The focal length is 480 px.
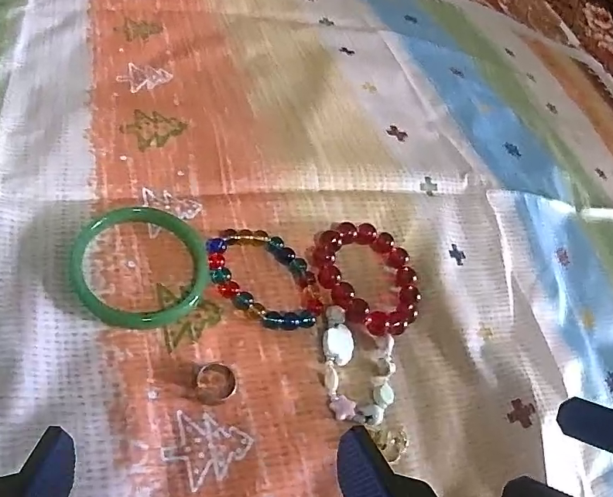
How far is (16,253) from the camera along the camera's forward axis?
216mm

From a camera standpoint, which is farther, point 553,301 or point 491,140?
point 491,140

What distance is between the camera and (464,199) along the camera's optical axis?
1.175 feet

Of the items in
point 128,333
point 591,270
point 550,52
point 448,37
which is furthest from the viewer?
point 550,52

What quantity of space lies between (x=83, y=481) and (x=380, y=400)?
0.501 feet

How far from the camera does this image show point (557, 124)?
21.49 inches

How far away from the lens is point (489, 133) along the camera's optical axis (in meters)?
0.44

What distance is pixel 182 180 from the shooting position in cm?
28.2

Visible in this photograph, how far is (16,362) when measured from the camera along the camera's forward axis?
7.25 inches

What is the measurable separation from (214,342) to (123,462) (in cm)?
7.5

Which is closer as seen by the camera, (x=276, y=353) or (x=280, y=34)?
(x=276, y=353)

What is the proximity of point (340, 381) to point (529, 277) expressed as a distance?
191 millimetres

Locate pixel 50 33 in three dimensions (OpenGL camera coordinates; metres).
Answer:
(-0.200, 0.190, -0.329)

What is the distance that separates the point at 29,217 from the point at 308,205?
0.17 meters

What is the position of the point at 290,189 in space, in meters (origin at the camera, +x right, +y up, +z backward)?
(-0.009, 0.038, -0.304)

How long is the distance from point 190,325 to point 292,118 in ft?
0.60

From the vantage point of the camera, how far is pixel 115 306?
22.1 cm

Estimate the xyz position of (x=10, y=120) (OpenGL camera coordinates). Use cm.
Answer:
(-19.0, 9.4, -26.5)

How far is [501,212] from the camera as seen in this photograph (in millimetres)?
366

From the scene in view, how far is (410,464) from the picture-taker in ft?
0.74

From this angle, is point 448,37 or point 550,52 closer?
point 448,37

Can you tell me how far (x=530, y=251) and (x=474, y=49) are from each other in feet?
1.11

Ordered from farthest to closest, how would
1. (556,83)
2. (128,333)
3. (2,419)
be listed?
(556,83)
(128,333)
(2,419)
